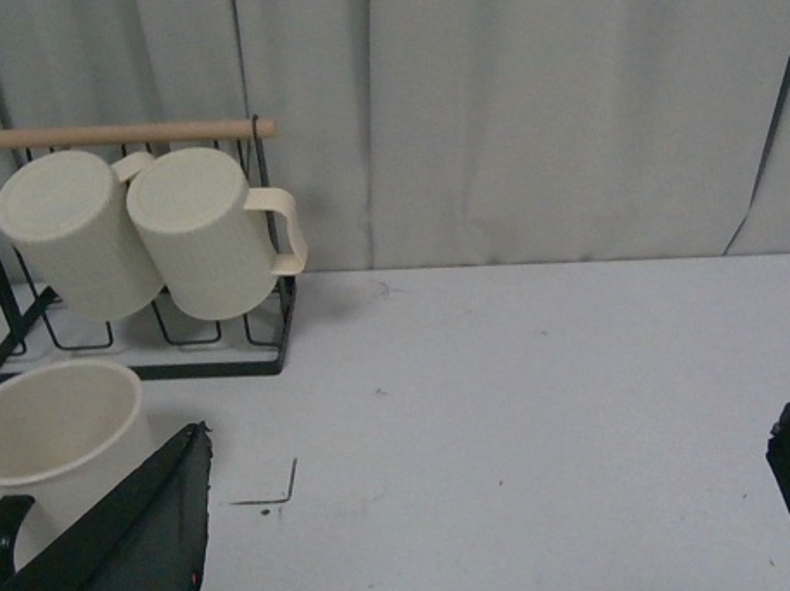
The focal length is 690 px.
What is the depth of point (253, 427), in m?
0.476
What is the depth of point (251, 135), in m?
0.490
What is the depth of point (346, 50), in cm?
51.3
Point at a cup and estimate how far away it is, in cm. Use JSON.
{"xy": [63, 204], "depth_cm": 42.4}
